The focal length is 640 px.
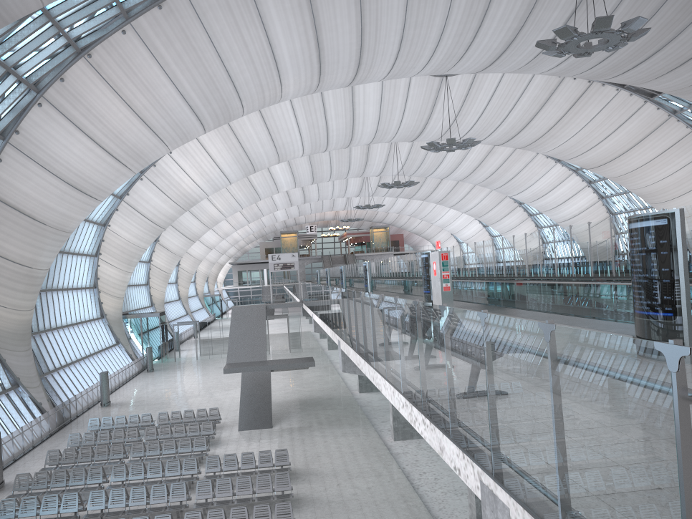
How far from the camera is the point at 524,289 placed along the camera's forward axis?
15.5 m

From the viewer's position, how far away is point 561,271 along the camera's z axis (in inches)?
661

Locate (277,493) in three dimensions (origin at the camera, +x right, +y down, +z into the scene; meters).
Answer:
(-2.01, 6.88, 18.61)

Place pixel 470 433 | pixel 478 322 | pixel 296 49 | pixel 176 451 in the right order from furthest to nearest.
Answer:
pixel 296 49 > pixel 176 451 > pixel 470 433 > pixel 478 322

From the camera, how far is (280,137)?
150 ft

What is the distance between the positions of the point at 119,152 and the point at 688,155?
41.4 metres

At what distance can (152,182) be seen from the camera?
1720 inches

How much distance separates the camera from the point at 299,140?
47.0m

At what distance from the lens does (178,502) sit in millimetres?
18347

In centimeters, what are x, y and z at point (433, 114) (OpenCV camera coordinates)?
(648, -1074, 4701)

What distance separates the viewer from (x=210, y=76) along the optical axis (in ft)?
89.8

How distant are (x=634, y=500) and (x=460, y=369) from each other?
2.22 m

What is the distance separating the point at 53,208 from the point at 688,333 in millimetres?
26923

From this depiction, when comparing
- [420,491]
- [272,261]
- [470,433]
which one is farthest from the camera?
[272,261]

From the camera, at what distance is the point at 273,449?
23449 millimetres

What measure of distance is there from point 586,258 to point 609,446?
1378cm

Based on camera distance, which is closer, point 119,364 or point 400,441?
point 400,441

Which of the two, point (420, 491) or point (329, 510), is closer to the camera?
point (329, 510)

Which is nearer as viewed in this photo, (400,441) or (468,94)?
(400,441)

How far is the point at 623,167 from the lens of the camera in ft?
169

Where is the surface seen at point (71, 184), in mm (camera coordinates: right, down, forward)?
(-12099, -3312, 27972)

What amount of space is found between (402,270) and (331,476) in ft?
63.5

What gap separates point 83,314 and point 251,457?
26.2 metres
